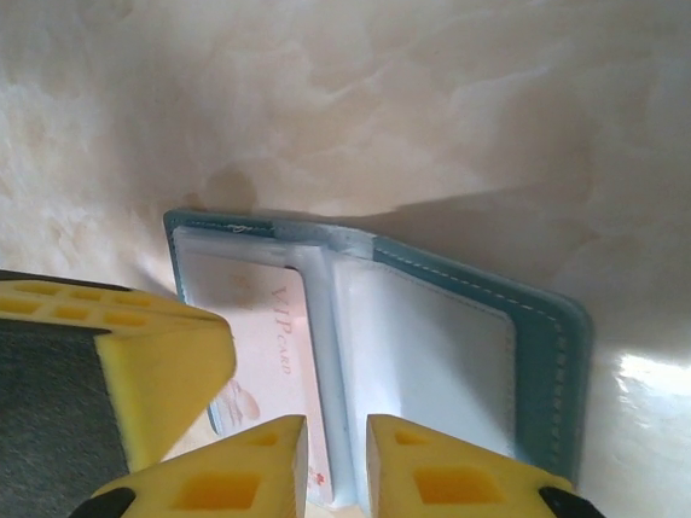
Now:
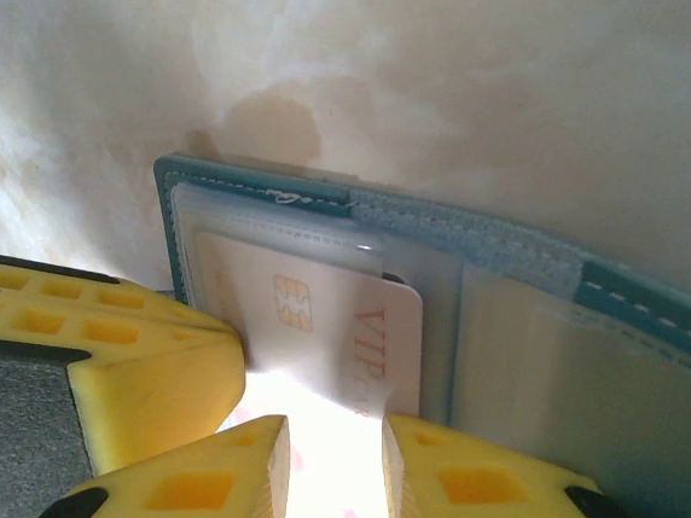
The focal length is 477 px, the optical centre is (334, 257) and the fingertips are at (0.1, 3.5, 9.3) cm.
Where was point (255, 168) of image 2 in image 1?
[224, 212]
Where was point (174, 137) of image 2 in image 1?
[177, 198]
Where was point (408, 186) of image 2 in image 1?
[302, 213]
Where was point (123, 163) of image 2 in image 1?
[144, 218]
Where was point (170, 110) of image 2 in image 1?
[174, 182]
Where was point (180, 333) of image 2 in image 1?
[180, 321]
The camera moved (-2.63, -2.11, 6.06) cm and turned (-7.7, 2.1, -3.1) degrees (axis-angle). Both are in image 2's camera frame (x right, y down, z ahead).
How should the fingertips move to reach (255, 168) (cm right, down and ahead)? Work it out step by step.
Match in image 1: (224, 212)
Lens distortion: small
With the camera's turn undone = (224, 212) rotated by (7.7, -2.1, 3.1) degrees = (207, 139)
Disparity in x = 207 - 255 = -48 px
Pixels from centre = 207 - 334 = -127 px
Depth = (focal length · move right - pixels from centre · move ahead) / disparity = (477 · (-2.63) - (-127) · 6.06) / (-48) = (-1254.51 - (-769.62)) / (-48) = -484.89 / (-48) = 10.1 cm
Right of the camera = (x - centre x) · depth / focal length = (255 - 334) · 10.1 / 477 = -1.7 cm
Down from the camera = (y - centre y) · depth / focal length = (168 - 257) · 10.1 / 477 = -1.9 cm
Offset = (right, down, depth) - fingertips = (-1.7, -1.9, 10.1) - (0.1, 3.5, 9.3) = (-1.8, -5.4, 0.8) cm
If I closed now, would that point be between the fingertips? no
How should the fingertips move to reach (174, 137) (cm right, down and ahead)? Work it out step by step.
Match in image 1: (177, 198)
Lens distortion: small
With the camera's turn undone = (177, 198) rotated by (7.7, -2.1, 3.1) degrees = (158, 121)
Disparity in x = 158 - 174 = -16 px
Pixels from centre = 158 - 334 = -176 px
Depth = (focal length · move right - pixels from centre · move ahead) / disparity = (477 · (-2.63) - (-176) · 6.06) / (-16) = (-1254.51 - (-1066.56)) / (-16) = -187.95 / (-16) = 11.7 cm
Right of the camera = (x - centre x) · depth / focal length = (174 - 334) · 11.7 / 477 = -3.9 cm
Down from the camera = (y - centre y) · depth / focal length = (137 - 257) · 11.7 / 477 = -2.9 cm
Offset = (right, down, depth) - fingertips = (-3.9, -2.9, 11.7) - (0.1, 3.5, 9.3) = (-4.0, -6.4, 2.4) cm
If I closed now, would that point be between the fingertips? no
